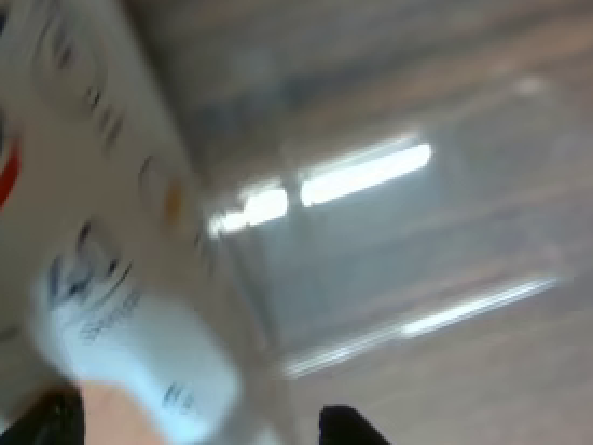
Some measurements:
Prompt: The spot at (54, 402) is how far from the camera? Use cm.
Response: 8.7 cm.

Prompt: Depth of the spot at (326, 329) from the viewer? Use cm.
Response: 15.2 cm.

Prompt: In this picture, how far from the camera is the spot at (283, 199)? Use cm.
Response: 13.2 cm.

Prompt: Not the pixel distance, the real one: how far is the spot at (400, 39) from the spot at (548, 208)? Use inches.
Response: 1.9 in.

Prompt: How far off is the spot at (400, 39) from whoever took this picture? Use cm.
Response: 11.8 cm.

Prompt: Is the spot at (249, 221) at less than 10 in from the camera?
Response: Yes.

